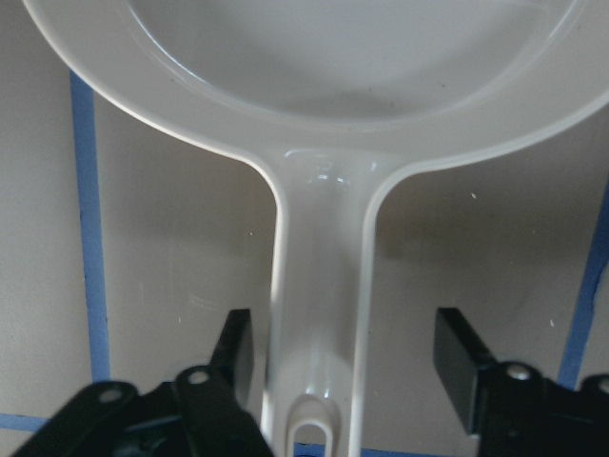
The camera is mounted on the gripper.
The scene depth at the spot at (192, 361) is 22 cm.
The spot at (65, 336) lies at roughly 22 cm from the camera.
Seen from the camera, the spot at (309, 60) lies at a depth of 18 cm.
In camera coordinates, the spot at (285, 109) has a depth of 19 cm.
From where the picture was taken, the spot at (413, 257) is about 21 cm away.
Going straight from the spot at (192, 361) to the spot at (345, 375) covers 10 cm.
The spot at (345, 375) has a depth from the camera of 15 cm.
From the lens, the spot at (86, 116) is about 19 cm away.
